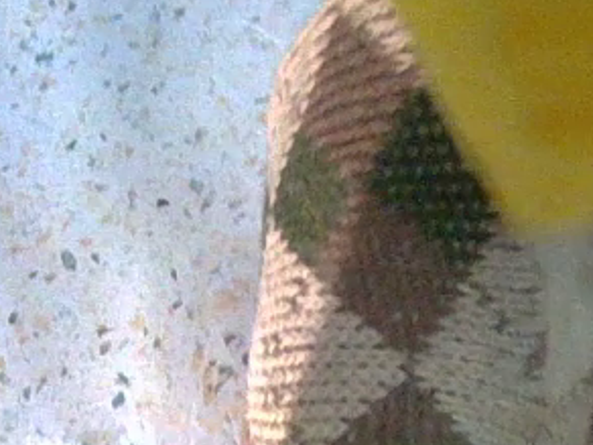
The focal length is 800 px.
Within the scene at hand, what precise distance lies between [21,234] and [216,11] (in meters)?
0.059

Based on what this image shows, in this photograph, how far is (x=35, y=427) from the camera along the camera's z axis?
0.465ft

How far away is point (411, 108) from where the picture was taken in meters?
0.085

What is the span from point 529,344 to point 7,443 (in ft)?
0.319

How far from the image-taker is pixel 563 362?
9.5 centimetres

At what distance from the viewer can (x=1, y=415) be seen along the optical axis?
0.144 m

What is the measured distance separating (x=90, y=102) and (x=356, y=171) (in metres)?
0.094

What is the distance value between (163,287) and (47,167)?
0.037 metres

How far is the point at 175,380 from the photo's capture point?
0.138 m

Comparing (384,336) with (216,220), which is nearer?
(384,336)

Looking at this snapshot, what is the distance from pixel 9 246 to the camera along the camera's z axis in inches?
6.23

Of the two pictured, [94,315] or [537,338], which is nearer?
[537,338]

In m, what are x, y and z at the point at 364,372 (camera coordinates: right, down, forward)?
(0.007, 0.015, 0.080)

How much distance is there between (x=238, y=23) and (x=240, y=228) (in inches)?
1.79

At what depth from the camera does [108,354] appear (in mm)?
143

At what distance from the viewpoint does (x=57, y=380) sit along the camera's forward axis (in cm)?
14.4

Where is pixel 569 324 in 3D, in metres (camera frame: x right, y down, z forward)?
(0.033, 0.012, 0.093)

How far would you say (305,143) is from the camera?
9.6cm

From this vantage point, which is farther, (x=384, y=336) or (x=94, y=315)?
(x=94, y=315)

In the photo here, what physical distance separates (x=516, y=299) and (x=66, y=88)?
0.384 feet

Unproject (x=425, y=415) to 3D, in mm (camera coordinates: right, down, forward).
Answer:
(13, 19, 78)
